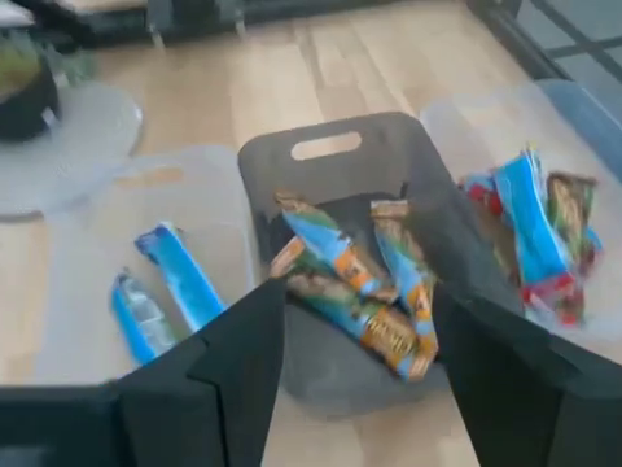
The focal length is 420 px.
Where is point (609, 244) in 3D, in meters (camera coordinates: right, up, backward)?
(0.249, -0.009, -0.336)

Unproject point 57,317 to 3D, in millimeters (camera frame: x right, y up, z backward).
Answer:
(-198, -65, -331)

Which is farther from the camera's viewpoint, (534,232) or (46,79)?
(46,79)

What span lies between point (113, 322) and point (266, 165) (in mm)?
169

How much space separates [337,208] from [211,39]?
0.34 meters

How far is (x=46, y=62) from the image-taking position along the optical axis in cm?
42.4

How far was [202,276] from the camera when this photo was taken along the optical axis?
30.9 cm

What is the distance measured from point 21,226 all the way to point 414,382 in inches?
14.51

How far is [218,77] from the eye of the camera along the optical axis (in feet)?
1.66

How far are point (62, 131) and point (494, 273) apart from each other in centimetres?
44.8

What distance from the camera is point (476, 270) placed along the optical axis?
0.902ft

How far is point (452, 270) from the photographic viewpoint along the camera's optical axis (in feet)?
1.01

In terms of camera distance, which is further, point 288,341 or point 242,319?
point 288,341

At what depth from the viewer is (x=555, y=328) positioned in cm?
27.2

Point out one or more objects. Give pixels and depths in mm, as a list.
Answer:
- grey bin (299,169): 342 mm

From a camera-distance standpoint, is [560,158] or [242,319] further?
[560,158]

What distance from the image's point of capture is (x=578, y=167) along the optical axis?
1.261 ft

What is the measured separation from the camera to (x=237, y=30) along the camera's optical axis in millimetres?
557
